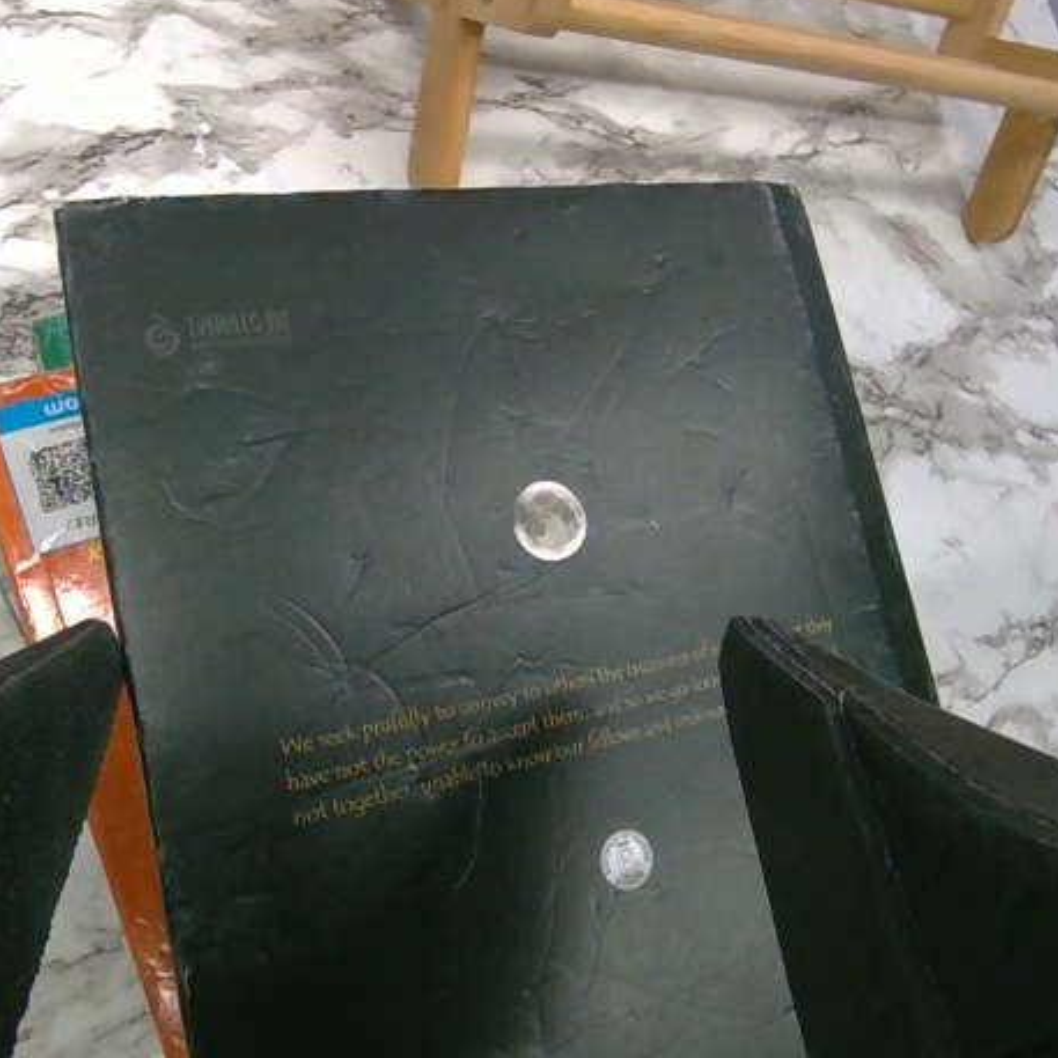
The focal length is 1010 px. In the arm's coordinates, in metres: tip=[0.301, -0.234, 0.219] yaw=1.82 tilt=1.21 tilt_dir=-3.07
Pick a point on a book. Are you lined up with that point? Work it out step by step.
Book: at (482, 454)
Where the gripper would land if lowered straight down: (386, 653)
Error right in the picture ≈ 0.016 m
Error up in the picture ≈ 0.035 m
Picture right, in the arm's axes = (cos(yaw), sin(yaw)) = (cos(1.82), sin(1.82)) = (-0.247, 0.969)
Picture up, in the arm's axes = (-sin(yaw), cos(yaw)) = (-0.969, -0.247)
Move = error right × picture right + error up × picture up = 0.016 × (-0.247, 0.969) + 0.035 × (-0.969, -0.247) = (-0.038, 0.007) m
New position = tip + move = (0.301, -0.234) + (-0.038, 0.007) = (0.263, -0.227) m
Distance to move = √((-0.038)² + 0.007²) = 0.039 m
Lined up (within 0.02 m)? 0.039 ≥ 0.02, so no
